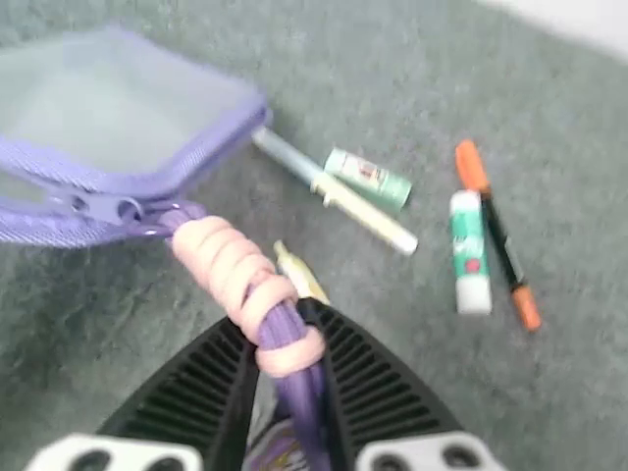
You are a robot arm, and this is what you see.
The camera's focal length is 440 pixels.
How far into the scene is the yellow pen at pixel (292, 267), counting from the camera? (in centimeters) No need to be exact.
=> around 27 centimeters
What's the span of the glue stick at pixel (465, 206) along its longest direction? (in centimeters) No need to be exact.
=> around 8 centimeters
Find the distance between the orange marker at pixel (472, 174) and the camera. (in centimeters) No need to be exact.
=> around 32 centimeters
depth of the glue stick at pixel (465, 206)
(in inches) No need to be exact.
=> around 12 inches
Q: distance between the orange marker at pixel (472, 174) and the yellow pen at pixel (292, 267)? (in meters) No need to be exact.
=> around 0.15 meters
